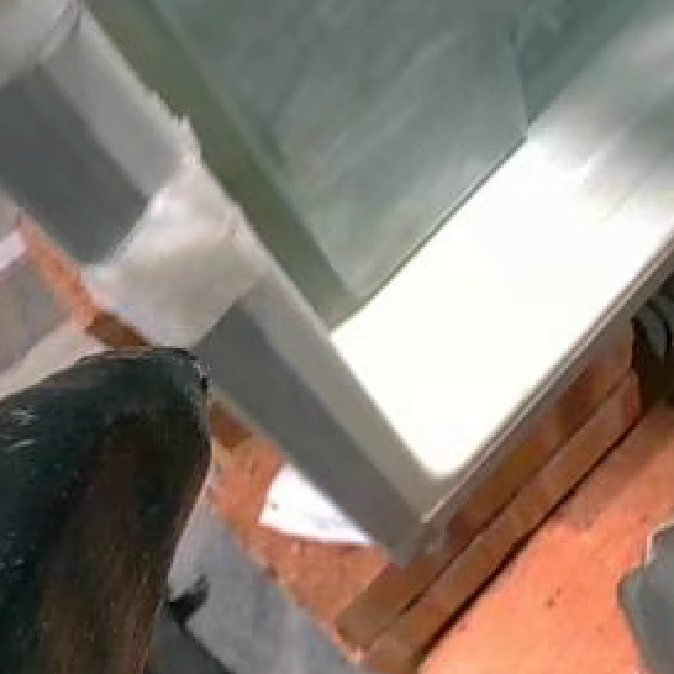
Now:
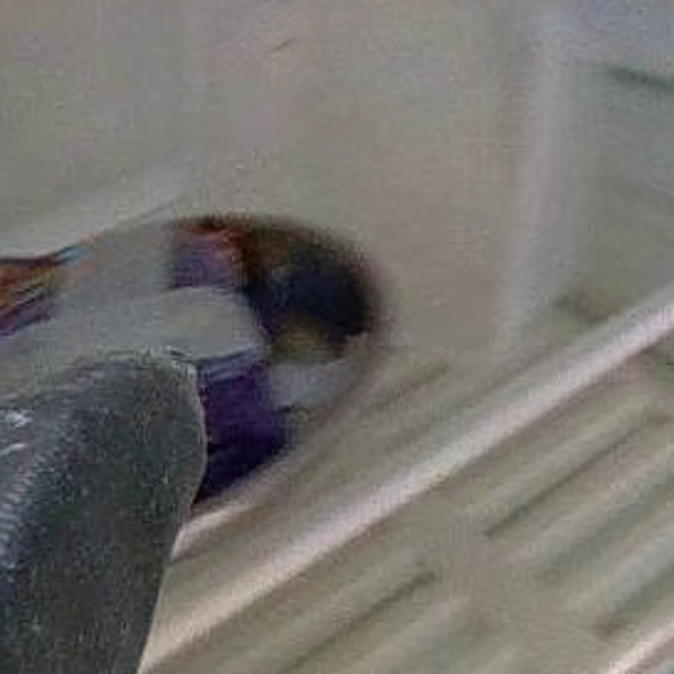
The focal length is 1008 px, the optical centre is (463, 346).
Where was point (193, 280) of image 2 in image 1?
out of view
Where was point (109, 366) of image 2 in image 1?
on the gripper
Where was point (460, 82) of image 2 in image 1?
out of view
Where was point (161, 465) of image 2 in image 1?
on the gripper
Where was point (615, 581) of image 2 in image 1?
out of view
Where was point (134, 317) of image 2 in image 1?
out of view
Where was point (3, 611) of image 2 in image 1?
on the gripper
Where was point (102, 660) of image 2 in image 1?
on the gripper
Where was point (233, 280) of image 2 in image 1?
out of view
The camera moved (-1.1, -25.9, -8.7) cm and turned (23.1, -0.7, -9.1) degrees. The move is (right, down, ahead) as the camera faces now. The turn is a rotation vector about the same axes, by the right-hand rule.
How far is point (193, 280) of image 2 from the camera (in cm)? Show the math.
Match in image 1: out of view, so can't triangulate
Depth ≈ 31.2 cm
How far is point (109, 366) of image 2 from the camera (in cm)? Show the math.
Match in image 1: it moves with the camera, so can't triangulate
Depth ≈ 9.3 cm
